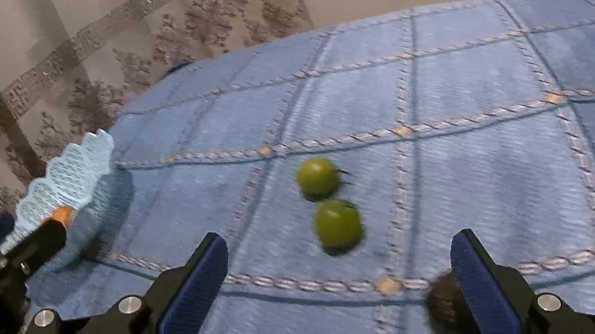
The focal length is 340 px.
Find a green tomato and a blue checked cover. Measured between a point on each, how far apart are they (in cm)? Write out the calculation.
Green tomato: pixel (337, 219), depth ≈ 19.2 cm
Blue checked cover: pixel (549, 126), depth ≈ 20.7 cm
Difference in the image plane ≈ 16.2 cm
Depth difference = 20.7 - 19.2 = 1.5 cm
Total distance = √(difference in the image plane² + depth difference²) = √(16.2² + 1.5²) = 16.3 cm
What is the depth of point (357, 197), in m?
0.229
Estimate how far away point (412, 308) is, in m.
0.158
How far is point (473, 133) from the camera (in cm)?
23.5
